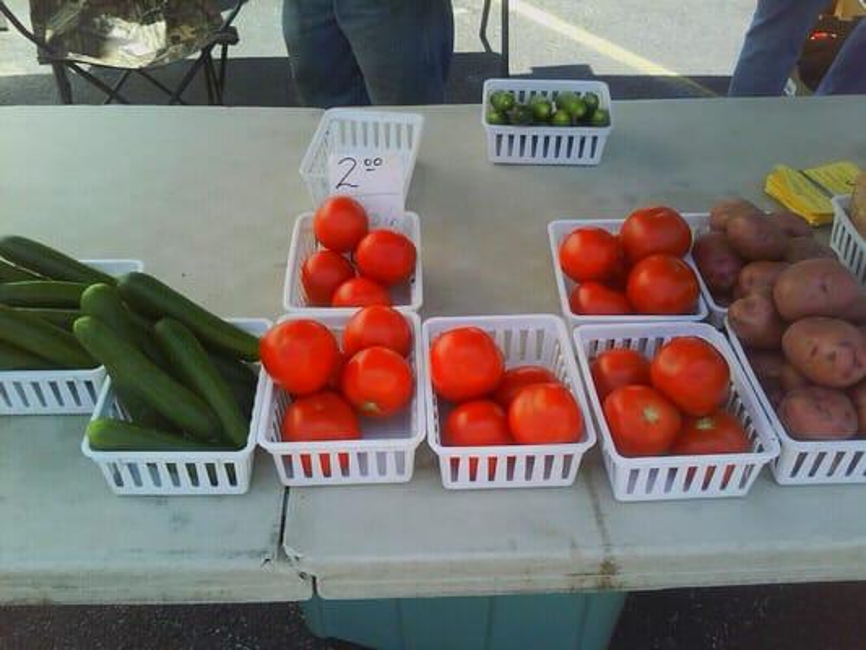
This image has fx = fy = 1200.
At its longest, the red potato near (814, 290) measures roughly 8.3cm.
The red tomato near (320, 426) has a depth from the camera of 111.6cm.
The span of the white plastic basket near (678, 467) from edge to edge is 16.1cm.
The camera sees the red potato near (814, 290) at a depth of 116.6cm.
The real width of the red tomato near (320, 426) is roughly 7.9cm.
